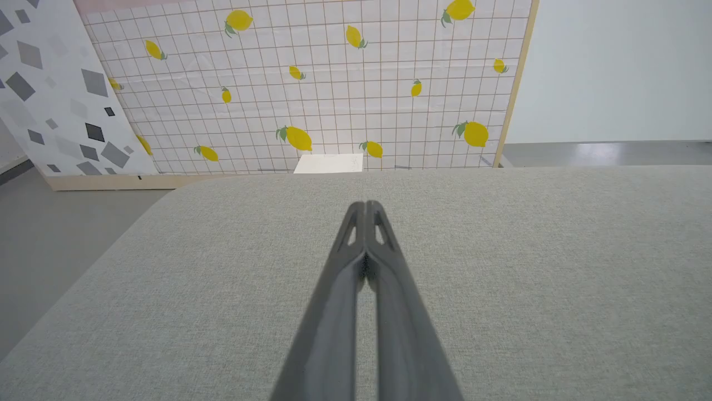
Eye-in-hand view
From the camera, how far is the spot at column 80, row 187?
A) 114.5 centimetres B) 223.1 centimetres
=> A
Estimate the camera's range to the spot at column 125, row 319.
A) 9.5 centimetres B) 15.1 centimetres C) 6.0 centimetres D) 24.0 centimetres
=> D
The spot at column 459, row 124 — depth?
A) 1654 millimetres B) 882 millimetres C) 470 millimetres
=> B
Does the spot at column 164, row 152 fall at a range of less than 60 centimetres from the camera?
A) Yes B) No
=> B
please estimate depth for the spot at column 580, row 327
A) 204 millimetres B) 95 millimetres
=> A
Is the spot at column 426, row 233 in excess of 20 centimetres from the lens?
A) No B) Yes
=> B
